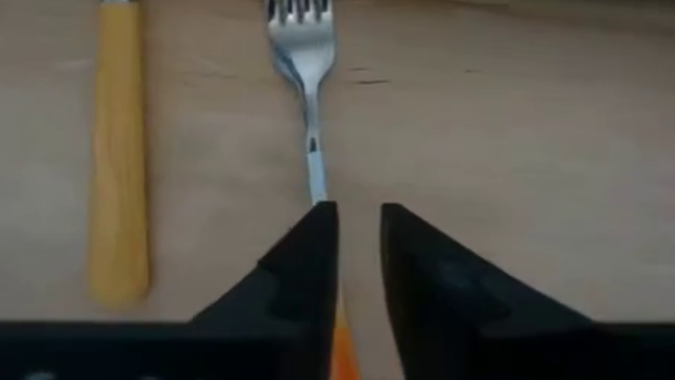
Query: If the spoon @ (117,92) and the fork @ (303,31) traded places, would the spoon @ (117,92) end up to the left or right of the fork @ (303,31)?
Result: Right.
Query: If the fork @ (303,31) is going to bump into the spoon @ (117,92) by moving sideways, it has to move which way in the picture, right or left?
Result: Left.
